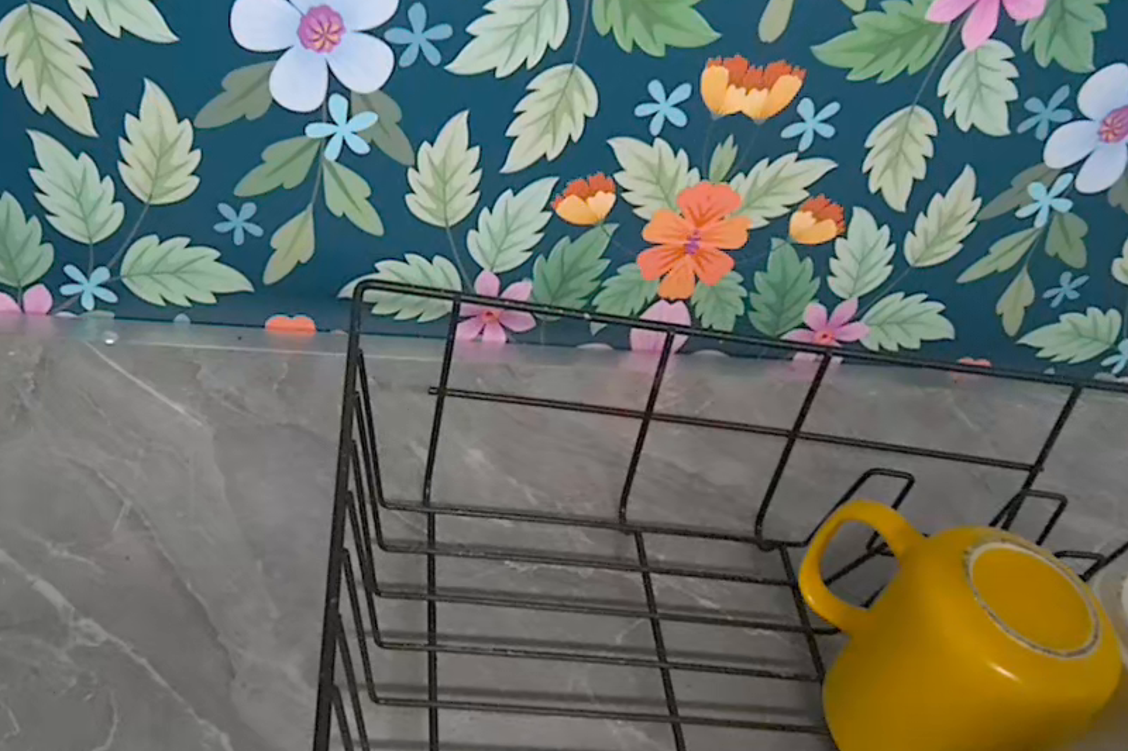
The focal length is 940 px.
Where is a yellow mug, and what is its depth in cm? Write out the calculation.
Position in the image: (973, 674)
Edge pixels: (824, 696), (1060, 564)
Apparent size = sqrt((1060 - 824)**2 + (696 - 564)**2) = 270 px
Real size ~ 11.2 cm
Depth = focal length * real size / apparent size = 940 * 11.2 / 270 = 39.0 cm
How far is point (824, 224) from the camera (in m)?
0.620
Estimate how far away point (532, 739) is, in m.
0.428
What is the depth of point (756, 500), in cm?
55.8
